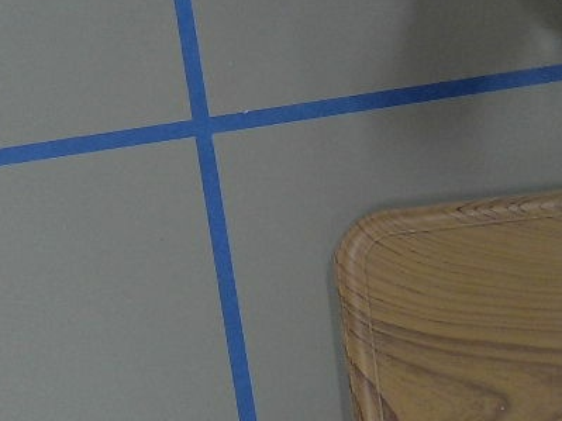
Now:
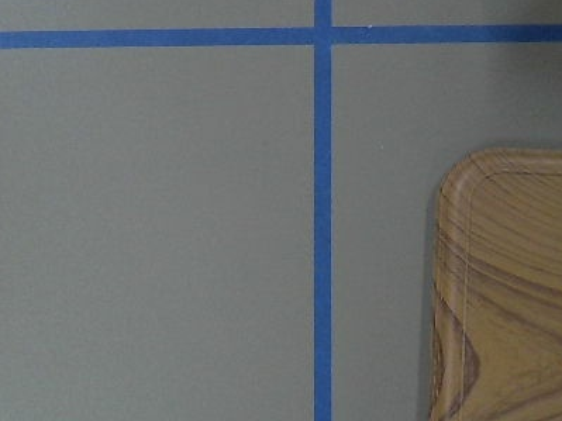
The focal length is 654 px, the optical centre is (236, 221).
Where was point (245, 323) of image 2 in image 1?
[170, 417]
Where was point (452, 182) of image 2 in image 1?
[345, 251]
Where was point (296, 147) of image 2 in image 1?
[193, 237]
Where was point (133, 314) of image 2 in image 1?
out of view
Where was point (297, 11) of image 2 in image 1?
[174, 106]
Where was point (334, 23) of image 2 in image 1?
[211, 113]
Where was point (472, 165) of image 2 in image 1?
[361, 232]
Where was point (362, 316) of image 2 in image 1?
[282, 391]
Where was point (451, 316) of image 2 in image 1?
[364, 379]
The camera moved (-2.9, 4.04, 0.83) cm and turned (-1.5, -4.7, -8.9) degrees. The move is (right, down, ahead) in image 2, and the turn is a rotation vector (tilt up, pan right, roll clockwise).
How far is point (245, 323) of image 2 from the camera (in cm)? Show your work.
In image 1: (170, 417)
Lens distortion: small
Without the rotation = (170, 417) rotated by (1.5, 4.7, 8.9) degrees = (196, 389)
Disparity in y = 389 - 323 = 66 px
Pixels from centre = 389 - 221 = 168 px
Depth = (focal length × move down - pixels from centre × move ahead) / disparity = (654 × 4.04 - 168 × 0.83) / 66 = (2642.16 - 139.44) / 66 = 2502.72 / 66 = 37.9 cm
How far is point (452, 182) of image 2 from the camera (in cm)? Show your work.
In image 1: (345, 251)
Lens distortion: small
Without the rotation = (345, 251) rotated by (1.5, 4.7, 8.9) degrees = (396, 255)
Disparity in y = 255 - 182 = 73 px
Pixels from centre = 255 - 221 = 34 px
Depth = (focal length × move down - pixels from centre × move ahead) / disparity = (654 × 4.04 - 34 × 0.83) / 73 = (2642.16 - 28.22) / 73 = 2613.94 / 73 = 35.8 cm
